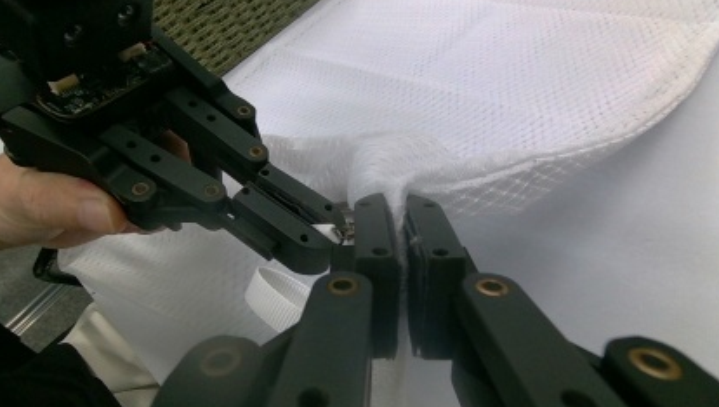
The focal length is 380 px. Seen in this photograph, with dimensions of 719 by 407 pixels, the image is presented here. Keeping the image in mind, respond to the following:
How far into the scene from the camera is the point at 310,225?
0.142 metres

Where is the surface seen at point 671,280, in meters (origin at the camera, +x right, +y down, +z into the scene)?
(0.149, 0.037, 0.178)

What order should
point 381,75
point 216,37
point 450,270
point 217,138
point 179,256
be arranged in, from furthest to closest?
point 216,37 → point 381,75 → point 179,256 → point 217,138 → point 450,270

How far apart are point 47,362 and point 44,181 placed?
0.291 m

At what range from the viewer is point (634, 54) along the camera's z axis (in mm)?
275

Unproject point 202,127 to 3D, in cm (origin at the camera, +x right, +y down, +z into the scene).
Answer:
(-6.8, -3.3, 16.3)

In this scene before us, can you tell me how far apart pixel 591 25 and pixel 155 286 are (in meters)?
0.391

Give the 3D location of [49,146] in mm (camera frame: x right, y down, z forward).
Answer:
(-115, -21, 139)

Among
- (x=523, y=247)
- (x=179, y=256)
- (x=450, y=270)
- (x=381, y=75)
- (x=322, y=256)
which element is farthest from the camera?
(x=381, y=75)

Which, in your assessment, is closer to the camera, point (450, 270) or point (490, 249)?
point (450, 270)

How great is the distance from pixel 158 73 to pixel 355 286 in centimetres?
14.7

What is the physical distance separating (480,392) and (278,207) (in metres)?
0.102

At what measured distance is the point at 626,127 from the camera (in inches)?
9.01

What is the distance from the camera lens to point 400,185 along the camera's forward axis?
0.121 m

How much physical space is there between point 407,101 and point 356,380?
11.08 inches

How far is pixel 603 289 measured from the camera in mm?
183

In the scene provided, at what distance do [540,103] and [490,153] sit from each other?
0.195 feet

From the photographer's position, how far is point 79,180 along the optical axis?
146 mm

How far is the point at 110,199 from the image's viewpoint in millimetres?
143

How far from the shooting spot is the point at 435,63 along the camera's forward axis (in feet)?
1.082

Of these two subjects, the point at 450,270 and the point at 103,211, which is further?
the point at 103,211

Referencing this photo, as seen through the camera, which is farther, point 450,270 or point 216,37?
point 216,37

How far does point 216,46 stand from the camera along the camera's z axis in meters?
0.400
